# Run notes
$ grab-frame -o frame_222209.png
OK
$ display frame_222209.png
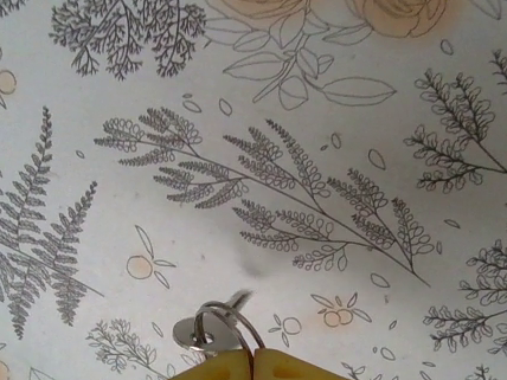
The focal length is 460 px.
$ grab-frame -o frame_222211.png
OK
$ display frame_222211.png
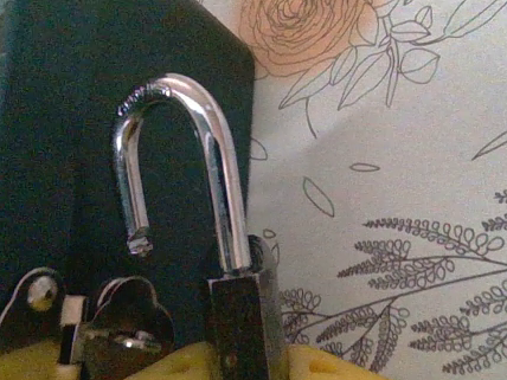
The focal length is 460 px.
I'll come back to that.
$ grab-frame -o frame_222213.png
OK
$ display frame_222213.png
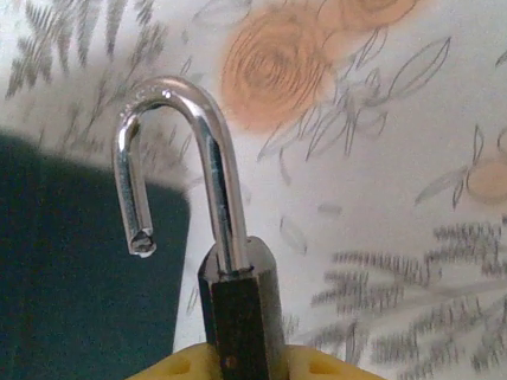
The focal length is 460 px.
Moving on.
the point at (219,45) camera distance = 0.17 m
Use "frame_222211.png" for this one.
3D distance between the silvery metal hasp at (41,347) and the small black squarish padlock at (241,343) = 0.03 m
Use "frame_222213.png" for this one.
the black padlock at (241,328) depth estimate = 0.08 m
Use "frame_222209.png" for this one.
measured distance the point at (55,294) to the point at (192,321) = 0.05 m
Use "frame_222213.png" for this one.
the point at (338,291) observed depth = 0.13 m
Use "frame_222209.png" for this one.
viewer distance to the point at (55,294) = 0.15 m
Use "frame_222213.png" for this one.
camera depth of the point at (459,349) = 0.11 m
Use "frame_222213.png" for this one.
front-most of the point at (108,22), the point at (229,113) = the point at (229,113)
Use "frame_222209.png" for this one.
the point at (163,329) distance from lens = 0.15 m
